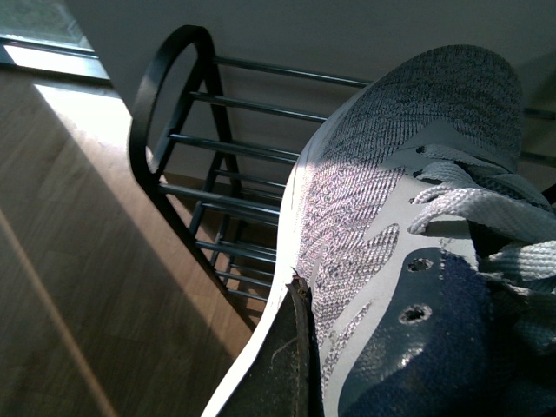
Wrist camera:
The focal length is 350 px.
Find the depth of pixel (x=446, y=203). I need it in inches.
about 3.0 inches
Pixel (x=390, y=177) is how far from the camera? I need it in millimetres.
about 104 millimetres
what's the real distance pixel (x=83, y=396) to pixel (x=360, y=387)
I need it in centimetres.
about 76.5 centimetres
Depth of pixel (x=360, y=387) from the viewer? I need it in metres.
about 0.059 metres
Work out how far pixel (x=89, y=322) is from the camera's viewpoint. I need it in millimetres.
about 703 millimetres
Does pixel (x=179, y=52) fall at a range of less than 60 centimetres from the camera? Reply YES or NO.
YES
